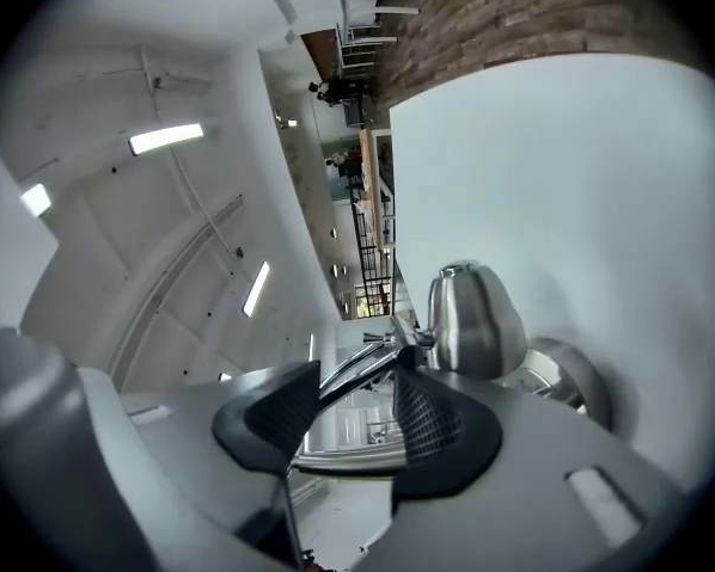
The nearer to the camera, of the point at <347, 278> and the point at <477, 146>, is the point at <477, 146>.
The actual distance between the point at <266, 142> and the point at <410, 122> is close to three hundred seventy-six centimetres.
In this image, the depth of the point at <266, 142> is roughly two hundred sixty centimetres.
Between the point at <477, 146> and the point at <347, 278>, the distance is five hundred seventy-three centimetres.
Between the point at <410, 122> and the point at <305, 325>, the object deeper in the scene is the point at <305, 325>.
